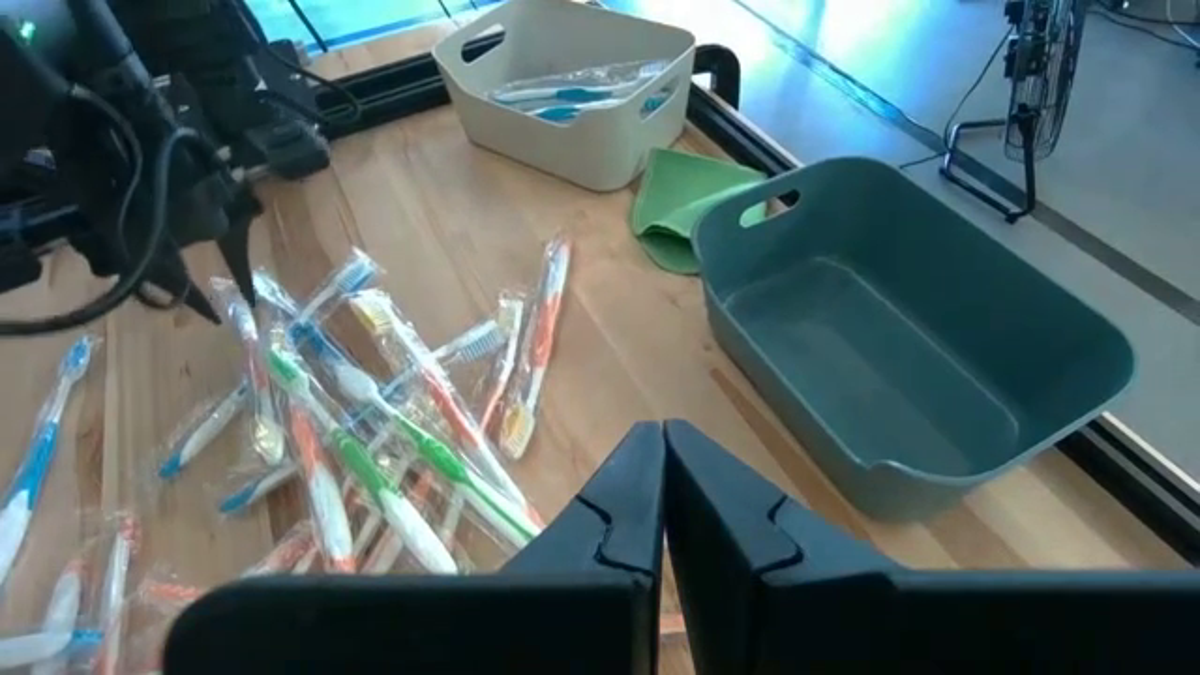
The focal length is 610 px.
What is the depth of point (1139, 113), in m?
1.918
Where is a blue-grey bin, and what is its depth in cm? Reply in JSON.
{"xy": [927, 359], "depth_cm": 36.9}
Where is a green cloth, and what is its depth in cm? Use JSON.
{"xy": [689, 180], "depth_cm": 47.9}
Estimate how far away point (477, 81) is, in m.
0.546
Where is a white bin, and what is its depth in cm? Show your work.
Pixel: (569, 36)
Endpoints: (434, 57), (682, 121)
Apparent span = sqrt((682 - 434)^2 + (121 - 57)^2) = 256 px
True span: about 21.8 cm
Depth = focal length * true span / apparent span = 610 * 21.8 / 256 = 51.9 cm
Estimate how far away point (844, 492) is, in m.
0.321
